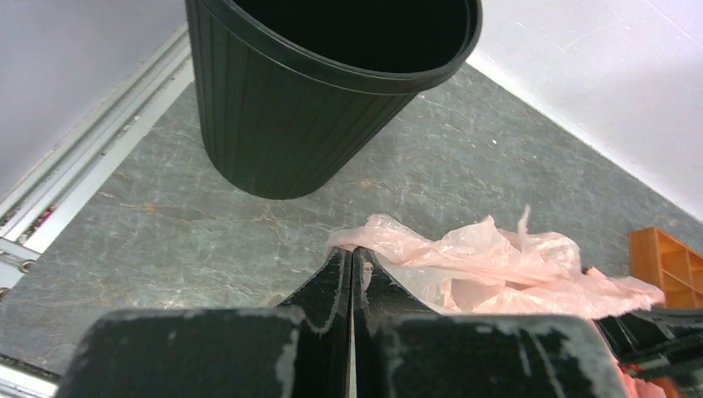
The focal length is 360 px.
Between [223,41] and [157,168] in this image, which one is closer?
[223,41]

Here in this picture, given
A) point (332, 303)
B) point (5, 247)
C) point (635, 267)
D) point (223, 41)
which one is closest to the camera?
point (332, 303)

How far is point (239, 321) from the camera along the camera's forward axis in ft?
0.108

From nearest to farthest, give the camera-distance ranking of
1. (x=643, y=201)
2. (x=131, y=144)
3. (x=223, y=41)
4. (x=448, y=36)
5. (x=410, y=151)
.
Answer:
1. (x=223, y=41)
2. (x=448, y=36)
3. (x=131, y=144)
4. (x=410, y=151)
5. (x=643, y=201)

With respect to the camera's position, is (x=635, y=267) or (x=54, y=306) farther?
(x=635, y=267)

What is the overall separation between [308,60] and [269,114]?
0.081 meters

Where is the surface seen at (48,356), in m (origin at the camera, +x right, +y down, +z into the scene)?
(-0.274, 0.139, 0.316)

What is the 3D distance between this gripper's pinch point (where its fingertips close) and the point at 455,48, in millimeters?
206

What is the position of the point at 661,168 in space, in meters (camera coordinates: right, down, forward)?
(0.679, -0.071, 0.792)

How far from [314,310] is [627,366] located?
47.1 centimetres

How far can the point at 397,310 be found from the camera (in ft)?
0.248

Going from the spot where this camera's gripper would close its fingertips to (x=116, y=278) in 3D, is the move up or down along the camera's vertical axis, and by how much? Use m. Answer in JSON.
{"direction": "down", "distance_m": 0.059}

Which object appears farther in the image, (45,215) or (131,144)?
(131,144)

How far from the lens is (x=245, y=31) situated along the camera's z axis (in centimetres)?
20.0

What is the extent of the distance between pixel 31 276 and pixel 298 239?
10.15 inches

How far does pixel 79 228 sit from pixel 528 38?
748 millimetres

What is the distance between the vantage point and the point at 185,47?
489mm

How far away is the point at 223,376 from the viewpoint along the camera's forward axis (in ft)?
0.097

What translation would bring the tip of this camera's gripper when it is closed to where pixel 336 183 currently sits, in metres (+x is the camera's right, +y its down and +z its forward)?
(-0.026, -0.041, 0.344)

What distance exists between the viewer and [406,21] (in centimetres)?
35.3

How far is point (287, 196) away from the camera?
0.445 meters

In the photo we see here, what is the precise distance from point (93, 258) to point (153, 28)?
0.300 m

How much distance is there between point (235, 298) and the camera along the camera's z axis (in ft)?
1.284

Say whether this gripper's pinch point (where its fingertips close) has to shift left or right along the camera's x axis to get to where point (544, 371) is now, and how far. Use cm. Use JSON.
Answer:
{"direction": "right", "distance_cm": 1.8}

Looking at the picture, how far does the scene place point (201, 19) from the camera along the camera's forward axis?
23.3cm

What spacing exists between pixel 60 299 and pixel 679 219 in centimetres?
112.2

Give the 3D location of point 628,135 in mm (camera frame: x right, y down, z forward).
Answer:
(577, -138, 753)
